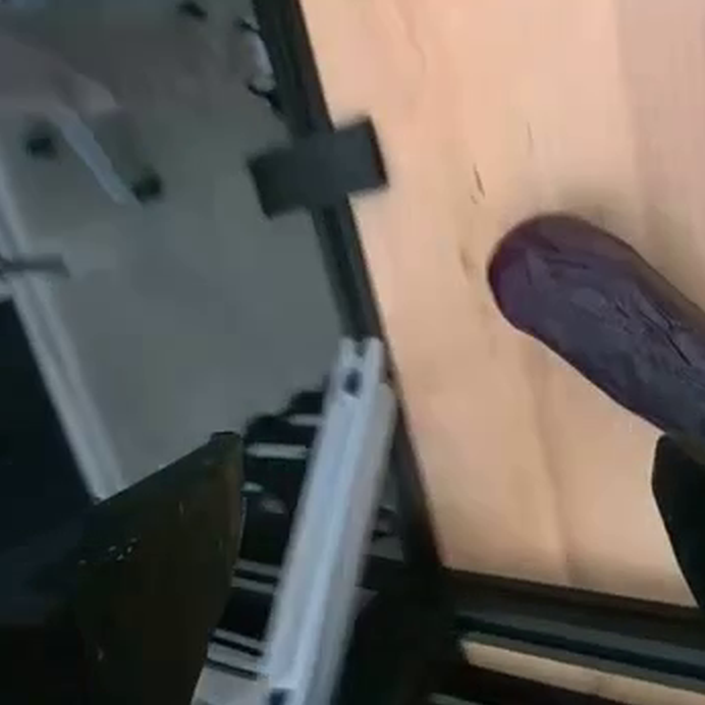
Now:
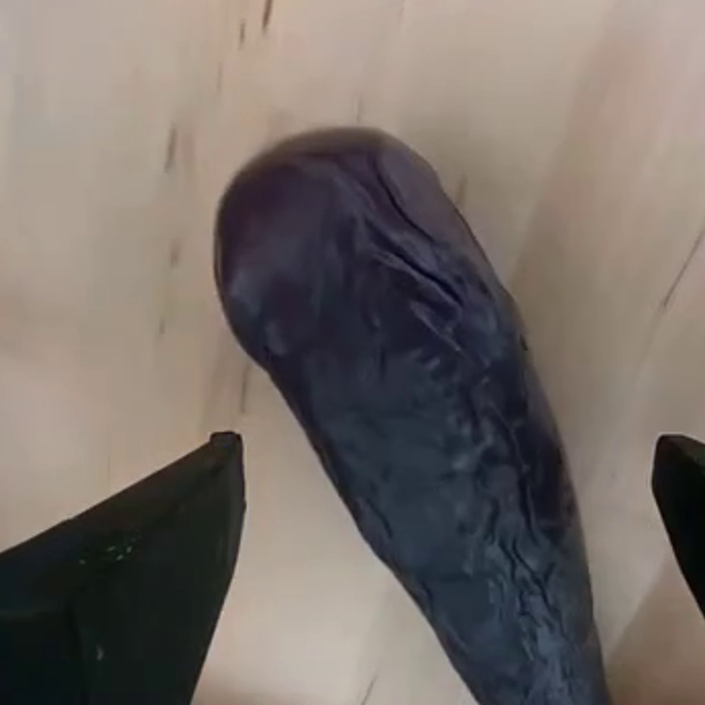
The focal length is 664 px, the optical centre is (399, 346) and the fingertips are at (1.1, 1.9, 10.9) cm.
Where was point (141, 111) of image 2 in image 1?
[444, 250]
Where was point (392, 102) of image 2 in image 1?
[549, 191]
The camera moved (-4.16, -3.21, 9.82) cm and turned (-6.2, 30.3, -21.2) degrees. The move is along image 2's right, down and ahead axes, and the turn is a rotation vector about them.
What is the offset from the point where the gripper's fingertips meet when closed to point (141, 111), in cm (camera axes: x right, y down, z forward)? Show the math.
In image 1: (444, 250)
Lens distortion: small, but the shift is too small to rely on once the turn is undone
Depth by eye: about 11.5 cm
Right of the camera = (x - centre x) * depth / focal length = (141 - 399) * 11.5 / 664 = -4.5 cm
Down from the camera = (y - centre y) * depth / focal length = (111 - 346) * 11.5 / 664 = -4.1 cm
Offset = (right, down, depth) - fingertips = (-4.5, -4.1, 11.5) - (1.1, 1.9, 10.9) = (-5.6, -6.0, 0.6) cm
Is that point where the fingertips would close? no
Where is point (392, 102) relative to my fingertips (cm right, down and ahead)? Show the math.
In image 1: (549, 191)
Lens distortion: small
Without the rotation = (549, 191) rotated by (6.2, -30.3, 21.2) degrees = (259, 114)
Parallax in x = 259 - 392 = -133 px
Pixels from centre = 259 - 399 = -140 px
Depth = (focal length * move right - pixels from centre * move ahead) / parallax = (664 * (-4.16) - (-140) * 9.82) / (-133) = (-2762.24 - (-1374.8)) / (-133) = -1387.44 / (-133) = 10.4 cm
Right of the camera = (x - centre x) * depth / focal length = (392 - 399) * 10.4 / 664 = -0.1 cm
Down from the camera = (y - centre y) * depth / focal length = (102 - 346) * 10.4 / 664 = -3.8 cm
Offset = (right, down, depth) - fingertips = (-0.1, -3.8, 10.4) - (1.1, 1.9, 10.9) = (-1.2, -5.7, -0.5) cm
Is that point where the fingertips would close? no
